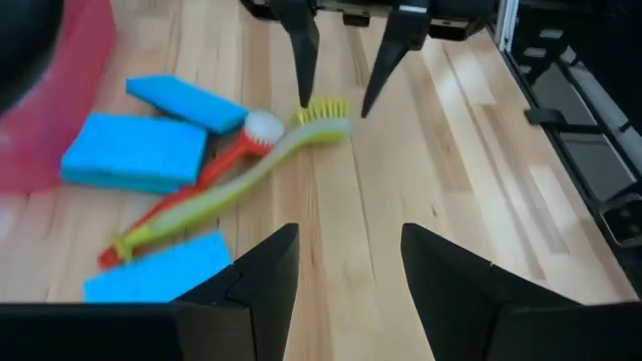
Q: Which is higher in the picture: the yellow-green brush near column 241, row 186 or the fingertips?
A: The yellow-green brush near column 241, row 186.
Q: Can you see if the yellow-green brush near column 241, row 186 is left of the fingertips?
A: Yes.
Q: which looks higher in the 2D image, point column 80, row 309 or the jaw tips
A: The jaw tips.
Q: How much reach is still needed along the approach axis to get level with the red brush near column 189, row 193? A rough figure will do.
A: 0.17 meters.
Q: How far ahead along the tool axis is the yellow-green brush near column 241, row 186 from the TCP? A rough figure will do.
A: 0.18 meters.
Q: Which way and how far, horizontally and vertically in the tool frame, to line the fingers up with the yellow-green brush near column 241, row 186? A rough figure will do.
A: Left: 0.09 meters / down: 0.05 meters.
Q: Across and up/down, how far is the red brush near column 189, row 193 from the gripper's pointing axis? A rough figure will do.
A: Left: 0.13 meters / down: 0.05 meters.
